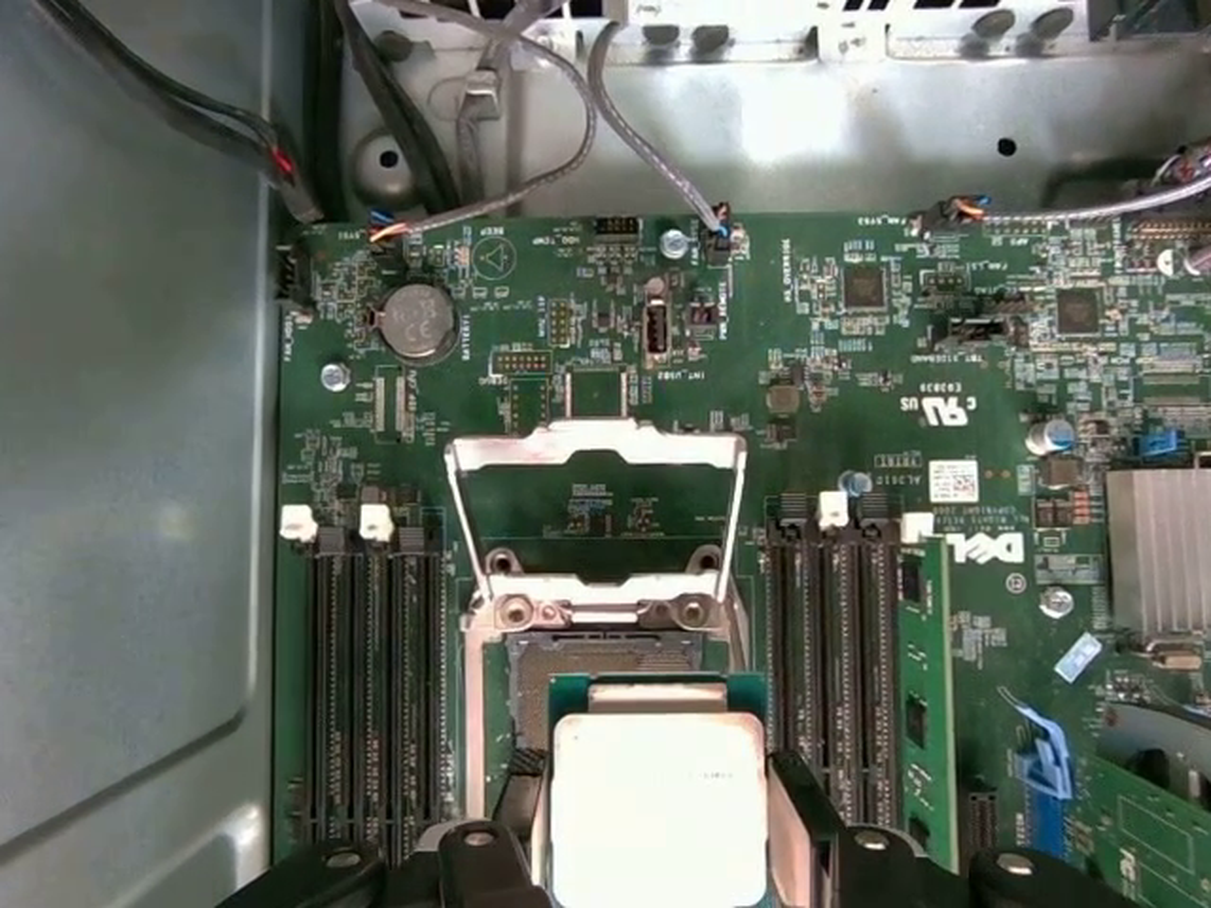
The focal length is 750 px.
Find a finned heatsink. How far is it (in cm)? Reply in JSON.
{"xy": [1158, 549], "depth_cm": 18.7}
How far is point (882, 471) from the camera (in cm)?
20.2
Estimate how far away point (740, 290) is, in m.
0.206
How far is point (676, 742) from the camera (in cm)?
14.8
